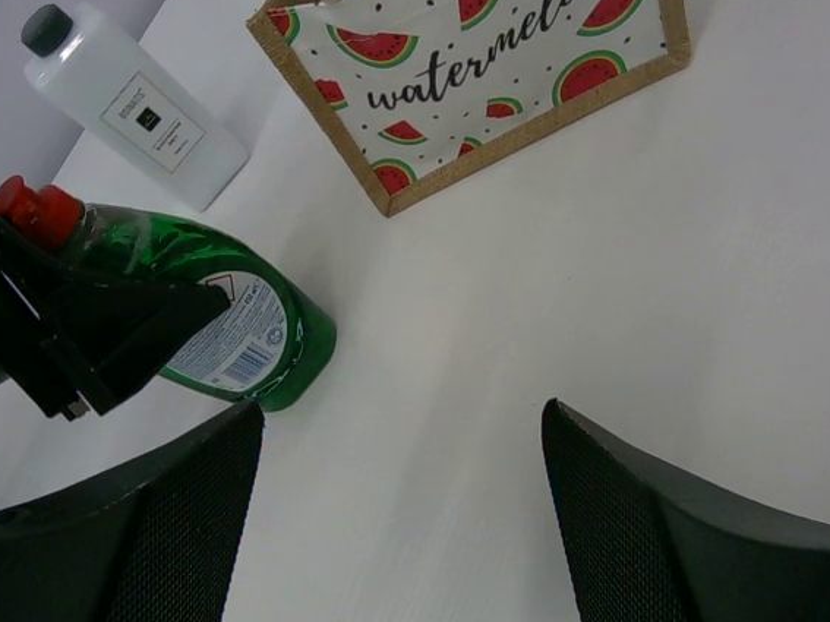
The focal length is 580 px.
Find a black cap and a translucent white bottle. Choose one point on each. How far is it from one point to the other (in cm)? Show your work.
Black cap: at (44, 32), depth ≈ 38.7 cm
Translucent white bottle: at (87, 66), depth ≈ 40.3 cm
Gap in the image plane ≈ 2.5 cm
Depth gap = 40.3 − 38.7 = 1.6 cm
Total distance = √(gap in the image plane² + depth gap²) = √(2.5² + 1.6²) = 3.0 cm
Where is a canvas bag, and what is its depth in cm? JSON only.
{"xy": [425, 84], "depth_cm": 33.2}
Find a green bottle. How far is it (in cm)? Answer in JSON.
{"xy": [262, 351], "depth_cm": 33.9}
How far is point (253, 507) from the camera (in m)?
0.371
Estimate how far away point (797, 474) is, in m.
0.249
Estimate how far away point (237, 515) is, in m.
0.129
